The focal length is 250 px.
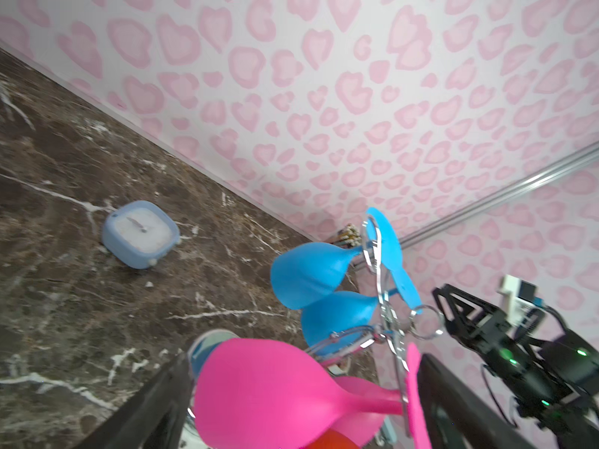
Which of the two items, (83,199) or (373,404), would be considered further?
(83,199)

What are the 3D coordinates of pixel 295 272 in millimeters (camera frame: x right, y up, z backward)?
(-5, -61, -343)

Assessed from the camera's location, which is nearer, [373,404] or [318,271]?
[373,404]

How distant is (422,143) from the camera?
66.3 centimetres

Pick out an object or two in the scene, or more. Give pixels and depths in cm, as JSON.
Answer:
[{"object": "clock", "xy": [140, 233], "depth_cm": 40.4}]

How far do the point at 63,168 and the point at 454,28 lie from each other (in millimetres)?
716

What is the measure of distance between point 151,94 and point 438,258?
957mm

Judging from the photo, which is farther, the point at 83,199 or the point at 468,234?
the point at 468,234

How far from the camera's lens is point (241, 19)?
1.418 ft

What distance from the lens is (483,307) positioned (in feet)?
1.30

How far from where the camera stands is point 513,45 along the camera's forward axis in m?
0.51

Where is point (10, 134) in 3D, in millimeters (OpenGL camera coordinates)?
(-410, 119, -360)

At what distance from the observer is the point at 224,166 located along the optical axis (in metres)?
0.65

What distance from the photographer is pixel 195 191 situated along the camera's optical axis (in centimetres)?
57.3

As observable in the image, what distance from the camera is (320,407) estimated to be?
17.7 cm

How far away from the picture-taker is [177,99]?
1.699 ft

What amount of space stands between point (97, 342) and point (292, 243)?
1.661 feet

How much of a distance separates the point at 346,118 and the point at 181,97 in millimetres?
359
